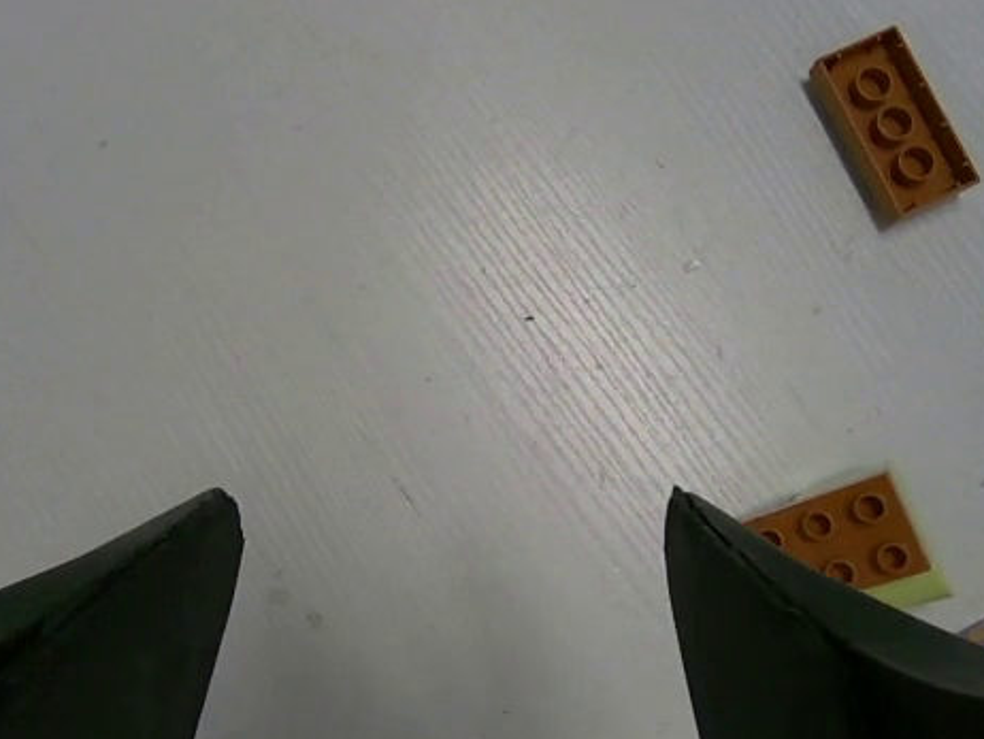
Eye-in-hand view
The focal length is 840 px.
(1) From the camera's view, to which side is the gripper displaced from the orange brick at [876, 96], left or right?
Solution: left
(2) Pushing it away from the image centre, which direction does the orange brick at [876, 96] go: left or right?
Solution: right
